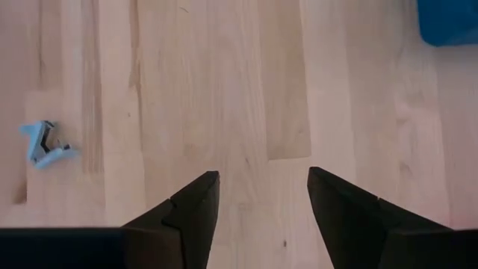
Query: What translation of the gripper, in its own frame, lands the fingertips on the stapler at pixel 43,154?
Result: You'd move 22.5 cm left, 5.6 cm down and 14.1 cm forward.
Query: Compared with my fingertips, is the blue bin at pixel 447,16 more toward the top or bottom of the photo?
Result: The blue bin at pixel 447,16 is closer to the top edge than the fingertips.
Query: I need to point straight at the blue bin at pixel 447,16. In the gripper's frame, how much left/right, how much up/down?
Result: Shift 18.3 cm right and 8.1 cm up.
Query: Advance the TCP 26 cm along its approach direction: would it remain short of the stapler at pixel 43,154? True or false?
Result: false
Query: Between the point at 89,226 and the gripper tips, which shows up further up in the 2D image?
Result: In the 2D image, the gripper tips appear further up.
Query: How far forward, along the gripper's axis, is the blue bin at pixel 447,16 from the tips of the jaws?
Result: The blue bin at pixel 447,16: 15.4 cm.
